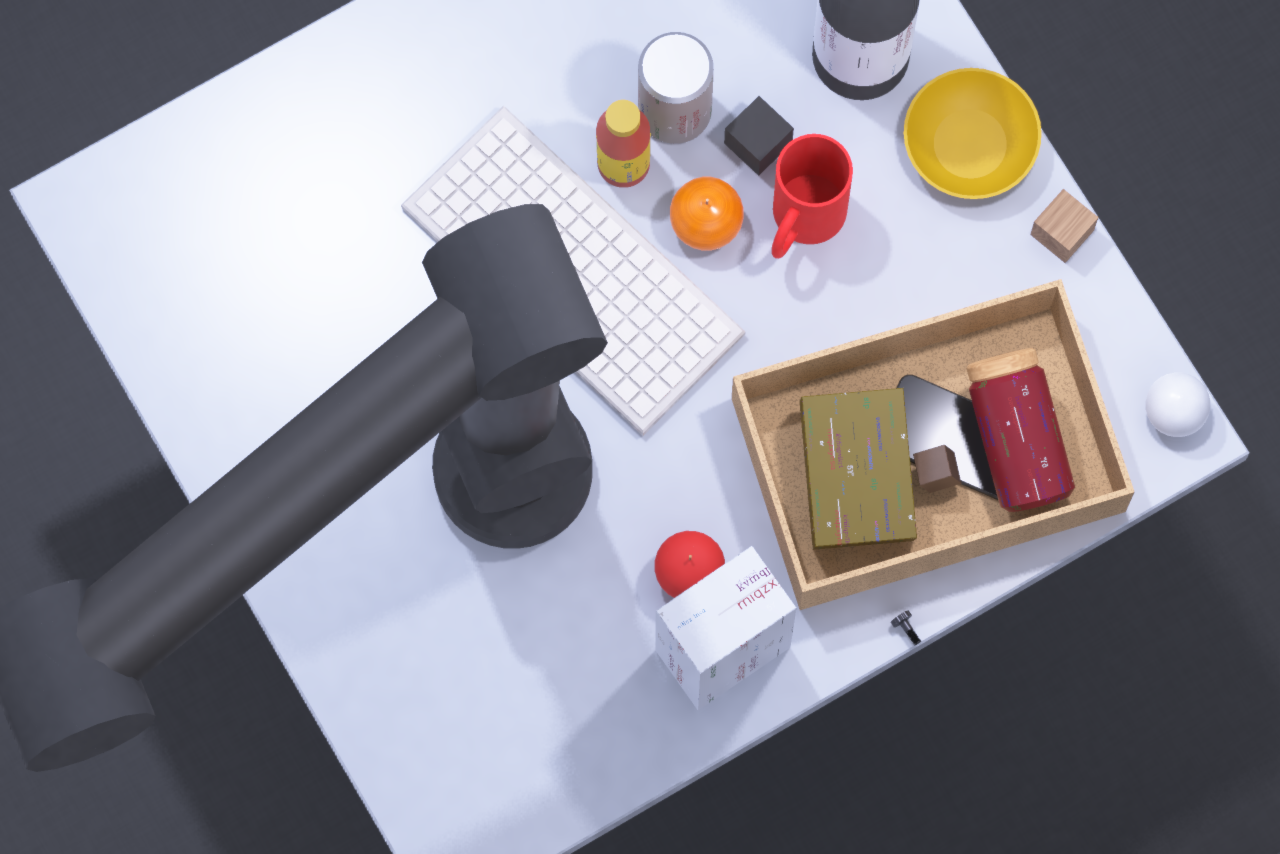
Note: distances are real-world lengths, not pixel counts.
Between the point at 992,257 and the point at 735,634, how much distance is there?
0.473 meters

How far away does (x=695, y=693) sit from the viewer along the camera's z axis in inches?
151.34

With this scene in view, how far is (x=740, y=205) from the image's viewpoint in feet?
13.016

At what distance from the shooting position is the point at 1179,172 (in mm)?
4669

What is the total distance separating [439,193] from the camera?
13.118 feet

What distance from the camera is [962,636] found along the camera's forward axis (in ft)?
14.919

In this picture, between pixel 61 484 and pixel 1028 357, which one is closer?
pixel 1028 357

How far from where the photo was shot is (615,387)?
12.982ft

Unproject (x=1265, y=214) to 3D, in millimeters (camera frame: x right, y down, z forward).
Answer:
(648, -220, 4657)

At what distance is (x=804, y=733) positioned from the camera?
4523mm

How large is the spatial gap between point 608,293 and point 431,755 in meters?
0.439

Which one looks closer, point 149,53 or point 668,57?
point 668,57

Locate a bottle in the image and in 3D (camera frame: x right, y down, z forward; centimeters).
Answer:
(623, 144), at (-1.4, -24.6, 391.6)

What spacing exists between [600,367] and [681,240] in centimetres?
13.5

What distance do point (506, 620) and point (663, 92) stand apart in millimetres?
480

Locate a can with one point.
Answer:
(676,87)

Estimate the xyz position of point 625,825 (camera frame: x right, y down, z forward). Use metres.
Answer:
(-0.015, 0.399, 4.500)

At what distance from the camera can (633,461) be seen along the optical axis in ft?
12.975

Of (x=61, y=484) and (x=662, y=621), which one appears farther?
(x=61, y=484)
